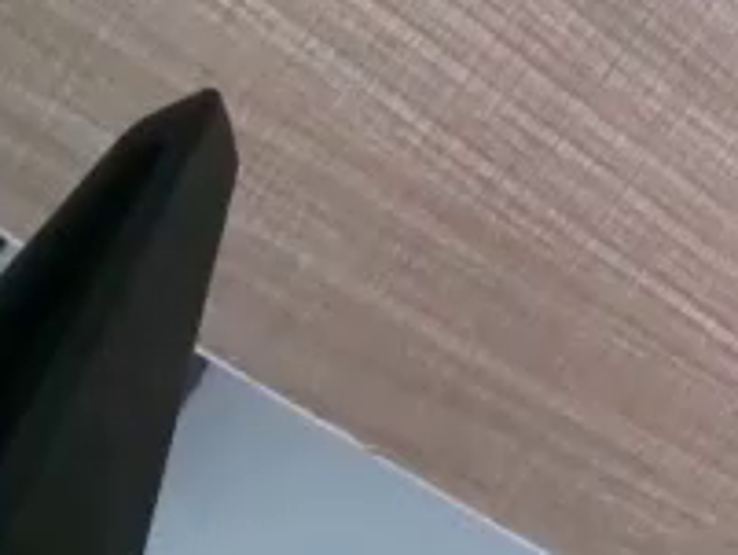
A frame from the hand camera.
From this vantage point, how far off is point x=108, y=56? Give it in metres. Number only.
0.243
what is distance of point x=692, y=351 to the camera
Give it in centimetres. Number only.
26.2
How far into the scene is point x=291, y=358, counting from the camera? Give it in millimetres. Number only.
261
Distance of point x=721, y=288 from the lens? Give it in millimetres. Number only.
258
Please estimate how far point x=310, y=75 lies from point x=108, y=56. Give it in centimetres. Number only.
3.8
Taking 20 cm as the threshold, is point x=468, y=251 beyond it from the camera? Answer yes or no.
Yes.
